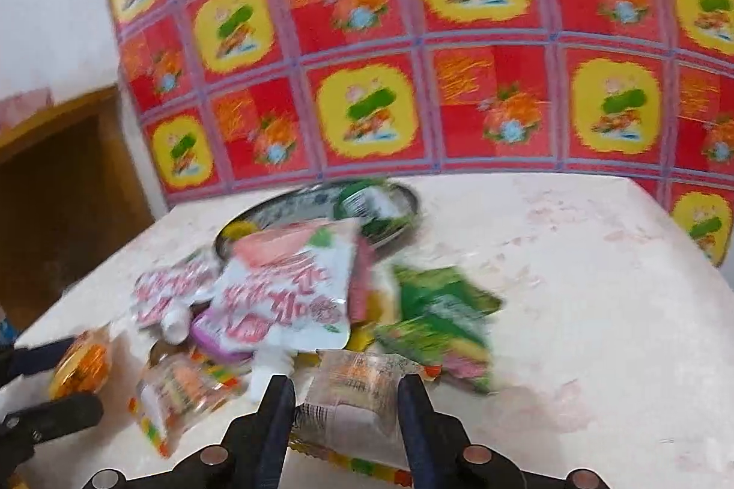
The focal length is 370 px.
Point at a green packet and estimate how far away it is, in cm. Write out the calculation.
Position in the image: (365, 199)
Edges: (347, 185), (386, 236)
Apparent size = √((386 - 347)² + (236 - 185)²) = 64 px
Physical size ≈ 4.6 cm
Distance = focal length · physical size / apparent size = 370 · 4.6 / 64 = 26.6 cm
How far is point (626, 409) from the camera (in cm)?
11.5
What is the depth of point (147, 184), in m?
0.552
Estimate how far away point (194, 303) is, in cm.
21.5
